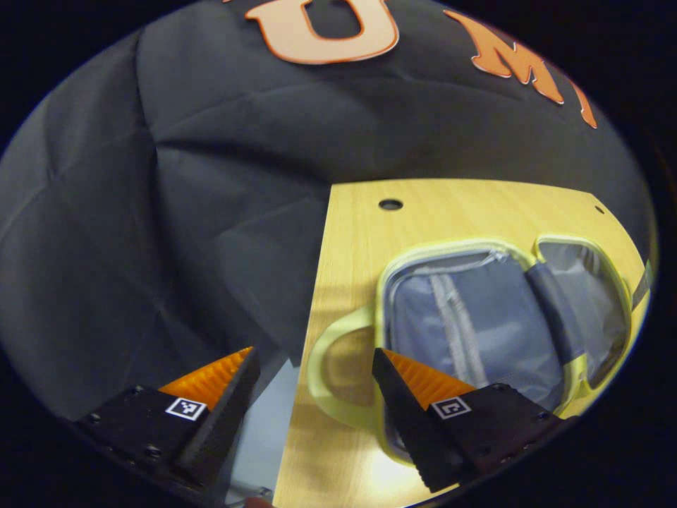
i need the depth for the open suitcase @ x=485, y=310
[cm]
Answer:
17.2 cm
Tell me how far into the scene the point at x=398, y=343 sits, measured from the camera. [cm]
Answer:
16.1 cm
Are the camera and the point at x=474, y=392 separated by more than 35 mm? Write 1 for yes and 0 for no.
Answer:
1
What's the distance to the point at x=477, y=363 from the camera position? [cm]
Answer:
13.7 cm
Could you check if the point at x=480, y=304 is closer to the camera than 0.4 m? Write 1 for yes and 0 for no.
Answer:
1
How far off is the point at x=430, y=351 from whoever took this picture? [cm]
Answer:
15.6 cm
